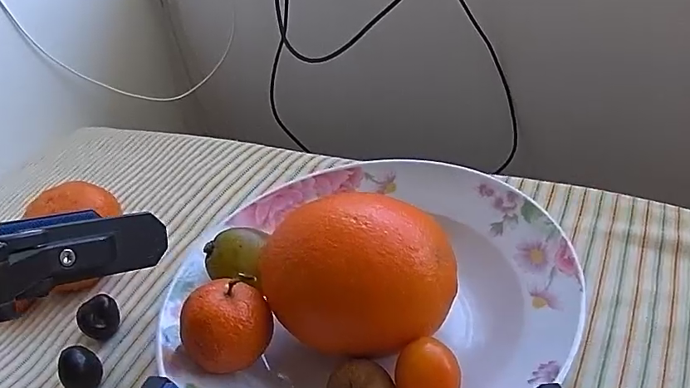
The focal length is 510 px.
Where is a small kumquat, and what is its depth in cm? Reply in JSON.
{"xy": [427, 375], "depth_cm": 16.9}
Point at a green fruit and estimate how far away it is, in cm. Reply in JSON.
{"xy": [234, 251], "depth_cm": 21.0}
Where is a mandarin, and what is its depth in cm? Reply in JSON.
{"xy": [226, 326], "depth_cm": 18.0}
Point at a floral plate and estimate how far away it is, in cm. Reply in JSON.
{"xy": [545, 309], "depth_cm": 18.5}
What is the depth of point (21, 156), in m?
0.451
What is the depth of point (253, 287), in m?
0.198
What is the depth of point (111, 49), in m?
0.518
